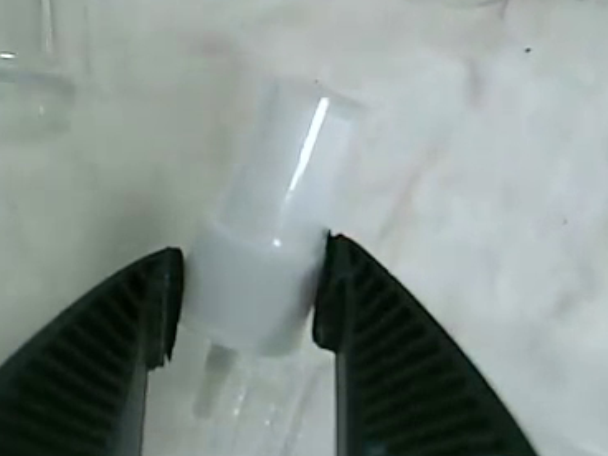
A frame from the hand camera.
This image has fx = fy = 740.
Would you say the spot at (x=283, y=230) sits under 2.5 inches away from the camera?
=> No
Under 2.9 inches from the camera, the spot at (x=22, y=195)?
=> No
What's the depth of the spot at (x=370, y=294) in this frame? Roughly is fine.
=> Around 5 inches
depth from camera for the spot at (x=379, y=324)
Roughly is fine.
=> Around 5 inches
